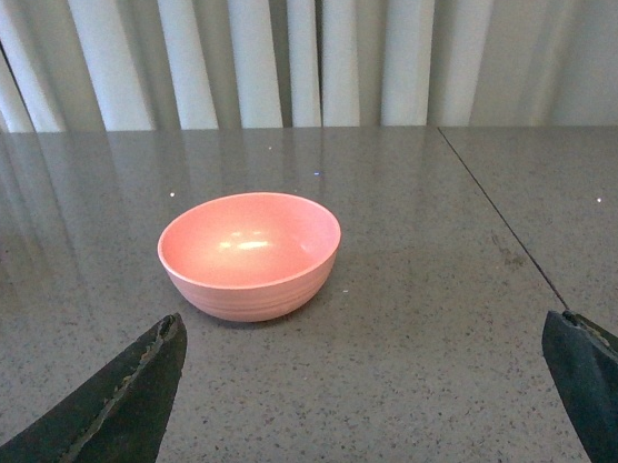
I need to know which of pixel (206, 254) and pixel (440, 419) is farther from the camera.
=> Pixel (206, 254)
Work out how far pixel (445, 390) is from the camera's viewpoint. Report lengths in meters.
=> 0.283 metres
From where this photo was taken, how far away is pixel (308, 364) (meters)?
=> 0.306 metres
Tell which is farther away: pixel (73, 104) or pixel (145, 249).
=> Pixel (73, 104)
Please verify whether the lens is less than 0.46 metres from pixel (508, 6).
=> Nope
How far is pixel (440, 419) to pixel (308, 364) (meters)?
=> 0.092 metres
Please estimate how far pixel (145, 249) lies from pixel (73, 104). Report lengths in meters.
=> 0.463 metres
